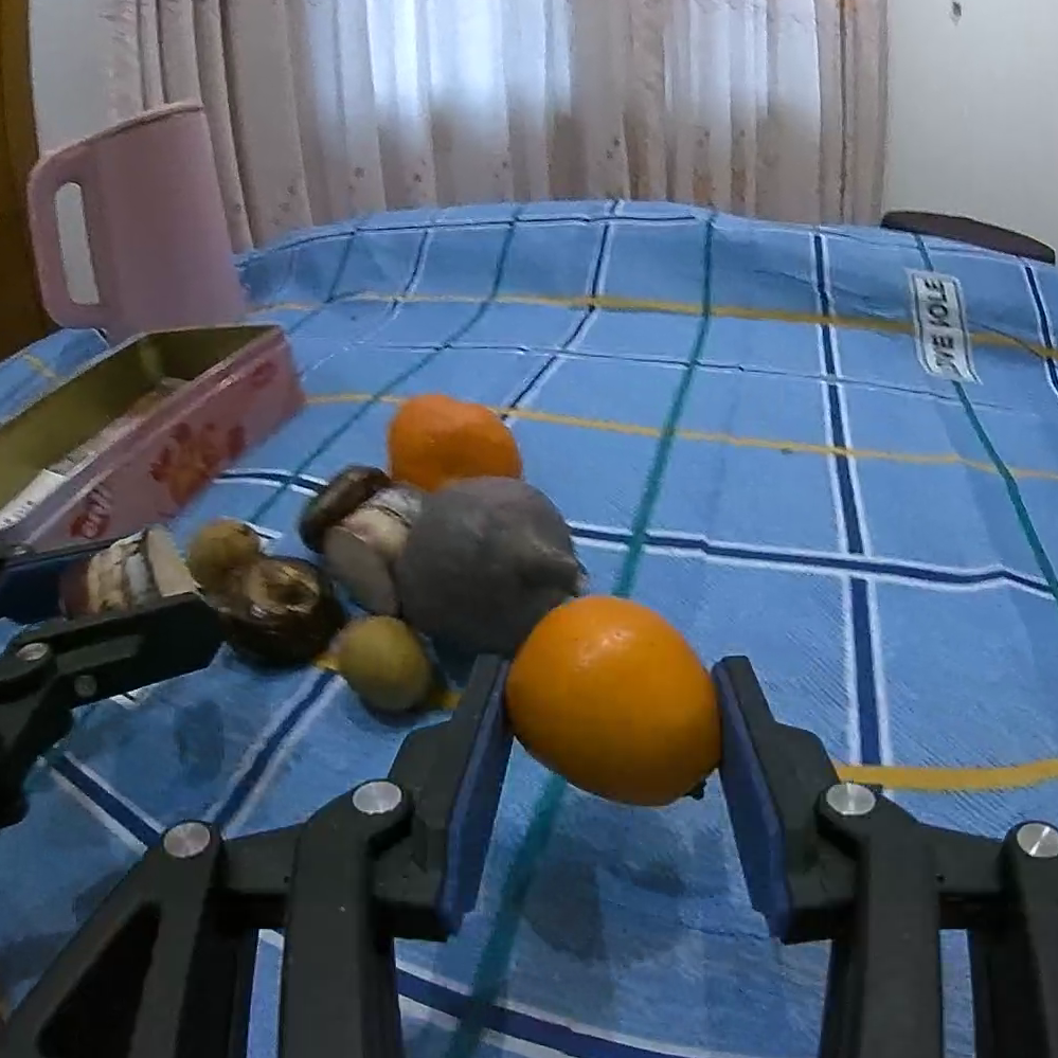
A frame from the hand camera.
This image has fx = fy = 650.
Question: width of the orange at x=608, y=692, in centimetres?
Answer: Roughly 3.9 centimetres.

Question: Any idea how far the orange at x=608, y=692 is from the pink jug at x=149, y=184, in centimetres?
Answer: Estimated: 55.3 centimetres.

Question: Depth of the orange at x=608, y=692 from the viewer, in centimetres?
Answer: About 10.0 centimetres.

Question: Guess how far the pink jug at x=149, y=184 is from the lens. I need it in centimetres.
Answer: Approximately 38.6 centimetres.

